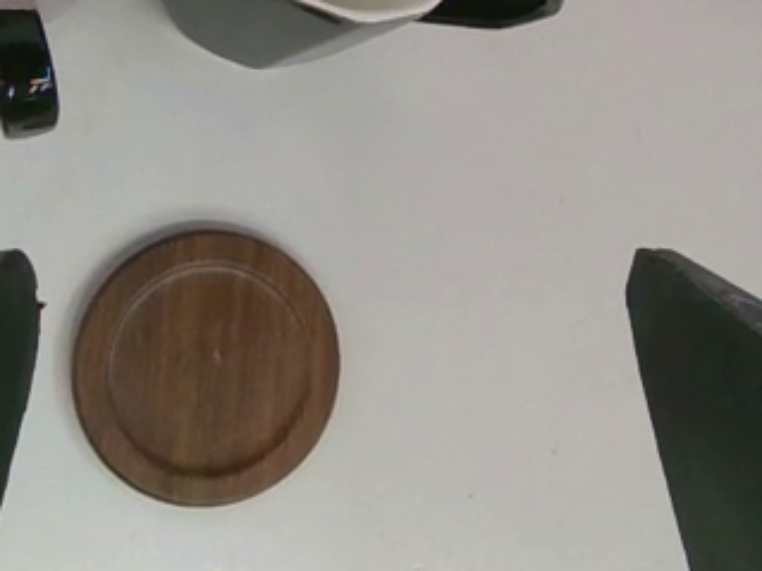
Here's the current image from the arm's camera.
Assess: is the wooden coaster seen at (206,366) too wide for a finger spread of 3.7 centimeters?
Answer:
yes
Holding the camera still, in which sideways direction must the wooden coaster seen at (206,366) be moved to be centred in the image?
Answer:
right
